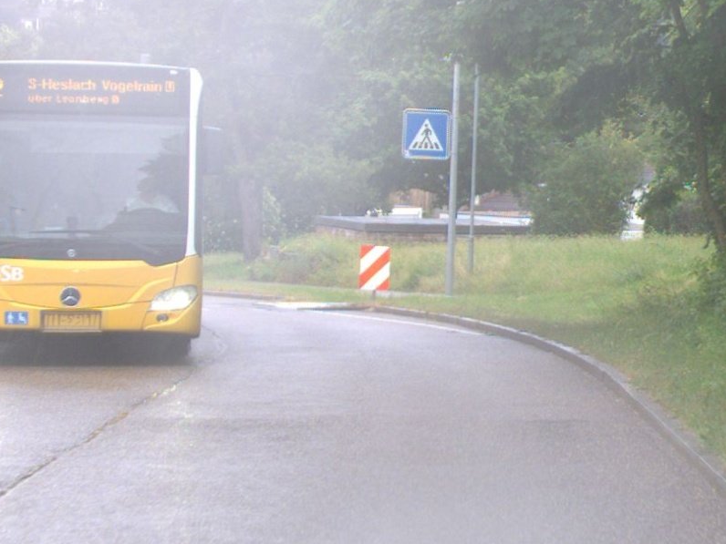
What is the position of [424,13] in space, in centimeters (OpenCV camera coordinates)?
(77, -321, 3891)

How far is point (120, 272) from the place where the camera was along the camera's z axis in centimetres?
3098

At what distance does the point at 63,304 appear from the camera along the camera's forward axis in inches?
1217

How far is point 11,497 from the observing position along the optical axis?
52.9 feet

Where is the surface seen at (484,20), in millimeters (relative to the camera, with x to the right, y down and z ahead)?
(1352, -2788, 34782)

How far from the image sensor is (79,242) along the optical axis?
30901mm

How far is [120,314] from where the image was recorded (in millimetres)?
31020

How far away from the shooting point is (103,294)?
30893 mm

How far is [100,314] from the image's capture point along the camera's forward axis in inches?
1220

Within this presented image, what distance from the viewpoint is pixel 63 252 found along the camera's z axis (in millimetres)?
30931

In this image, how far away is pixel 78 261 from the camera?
31.0 metres
